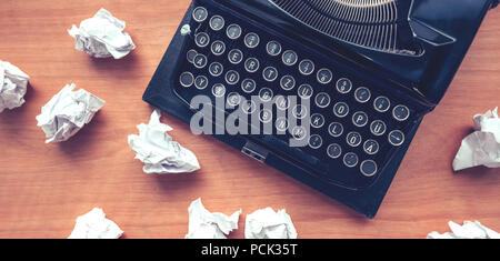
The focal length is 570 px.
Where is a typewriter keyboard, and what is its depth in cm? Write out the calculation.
Pixel: (305, 76)
Endpoints: (187, 36), (396, 149)
Apparent span = sqrt((396 - 187)**2 + (149 - 36)**2) = 238 px
Actual span ~ 23.1 cm
Depth = focal length * actual span / apparent span = 570 * 23.1 / 238 = 55.3 cm
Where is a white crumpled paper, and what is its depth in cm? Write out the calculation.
Pixel: (161, 149)
Endpoints: (137, 127), (192, 171)
Apparent span = sqrt((192 - 137)**2 + (171 - 127)**2) = 70 px
Actual span ~ 7.1 cm
Depth = focal length * actual span / apparent span = 570 * 7.1 / 70 = 57.8 cm
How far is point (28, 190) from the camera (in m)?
0.585
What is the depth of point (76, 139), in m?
0.586
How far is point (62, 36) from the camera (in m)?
0.594
